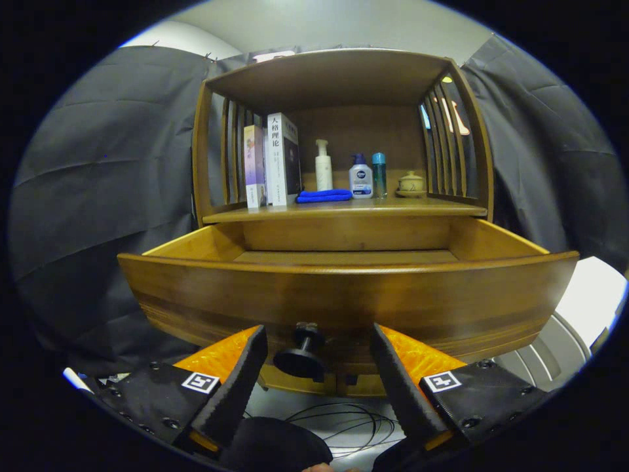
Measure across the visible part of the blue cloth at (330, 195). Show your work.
Actual span: about 13.2 cm
Opposite edges: (297, 197), (351, 194)
Span in pixels = sqrt((351 - 297)^2 + (197 - 194)^2) = 54 px
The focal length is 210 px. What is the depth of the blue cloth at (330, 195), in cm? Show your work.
Distance from the camera = focal length * actual span / span in pixels = 210 * 13.2 / 54 = 51.3 cm
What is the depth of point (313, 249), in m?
0.497
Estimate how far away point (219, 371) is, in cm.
7.8
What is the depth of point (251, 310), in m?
0.161
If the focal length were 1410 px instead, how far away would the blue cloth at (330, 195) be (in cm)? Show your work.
Distance from the camera = focal length * actual span / span in pixels = 1410 * 13.2 / 54 = 344.7 cm
